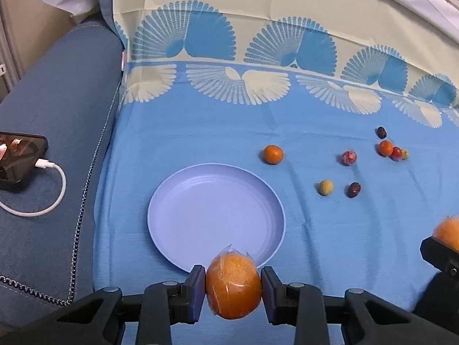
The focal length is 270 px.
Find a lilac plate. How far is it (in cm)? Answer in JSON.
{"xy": [209, 208], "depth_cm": 42.1}
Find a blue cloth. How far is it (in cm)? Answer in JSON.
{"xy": [341, 243], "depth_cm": 41.3}
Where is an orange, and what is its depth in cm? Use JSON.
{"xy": [233, 282], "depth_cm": 12.5}
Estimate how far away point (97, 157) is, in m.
0.42
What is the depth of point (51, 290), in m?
0.23
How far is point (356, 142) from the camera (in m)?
0.58
